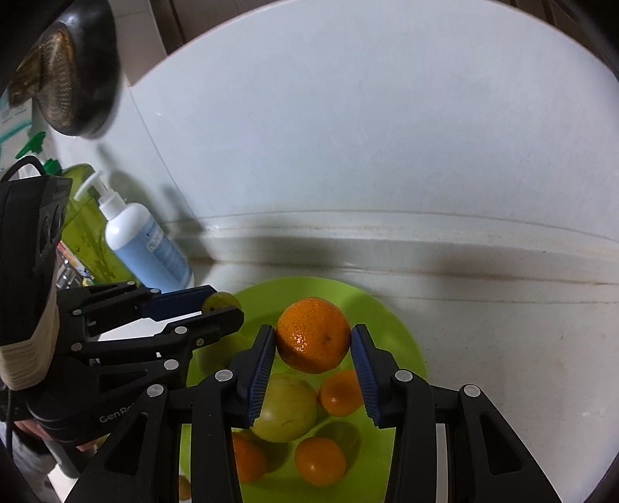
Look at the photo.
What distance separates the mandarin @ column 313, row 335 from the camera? Roughly 4.3 inches.
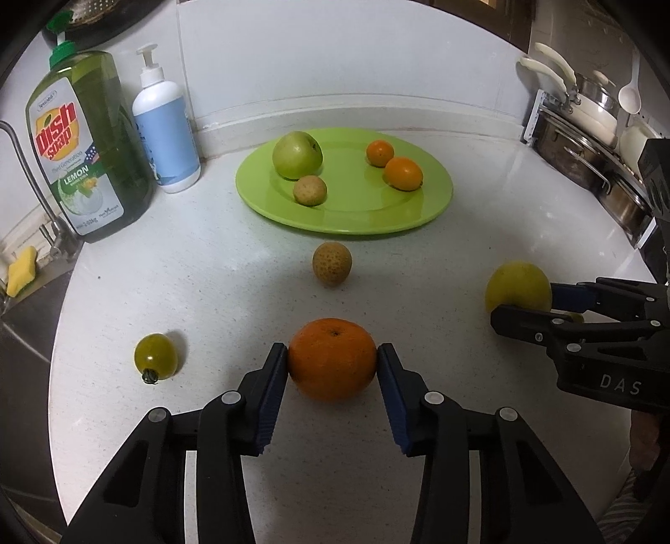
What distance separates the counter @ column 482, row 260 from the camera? Roughly 7.5 inches.
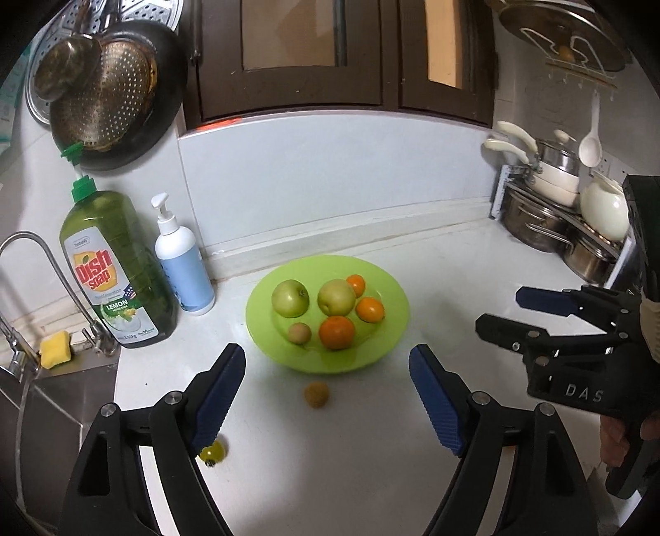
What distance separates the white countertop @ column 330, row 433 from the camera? Roughly 8.8 inches.
